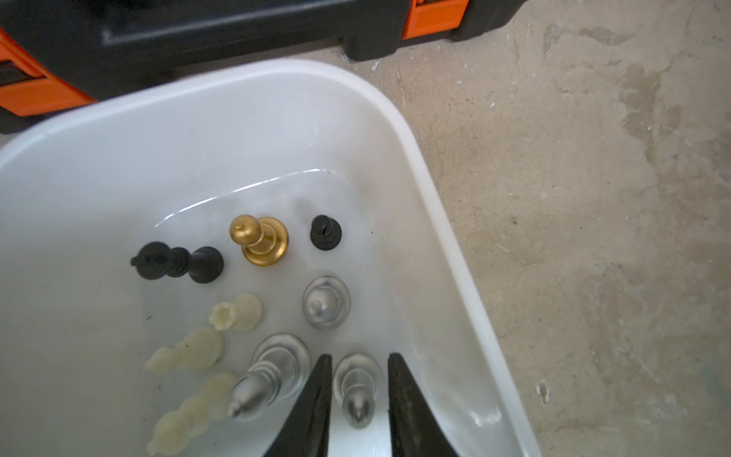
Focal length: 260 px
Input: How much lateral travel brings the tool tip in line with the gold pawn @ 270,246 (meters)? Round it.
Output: Left 0.05 meters.
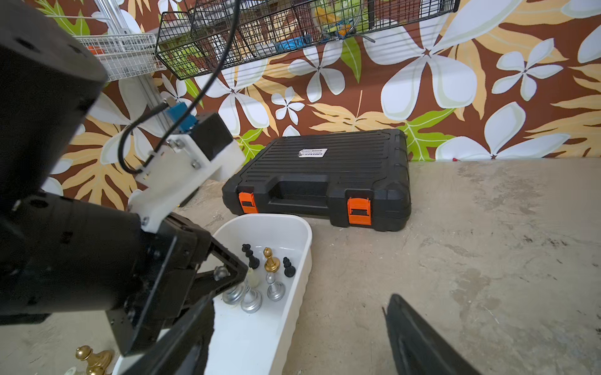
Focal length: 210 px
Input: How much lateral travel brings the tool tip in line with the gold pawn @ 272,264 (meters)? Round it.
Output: Left 0.04 meters.
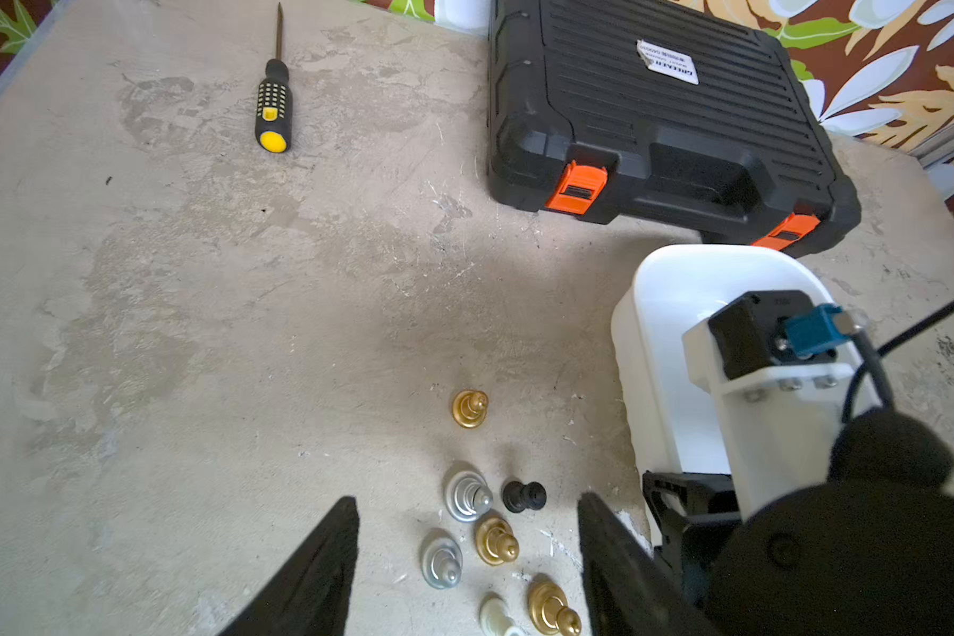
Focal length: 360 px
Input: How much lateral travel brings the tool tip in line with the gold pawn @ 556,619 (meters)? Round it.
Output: Right 0.05 meters.
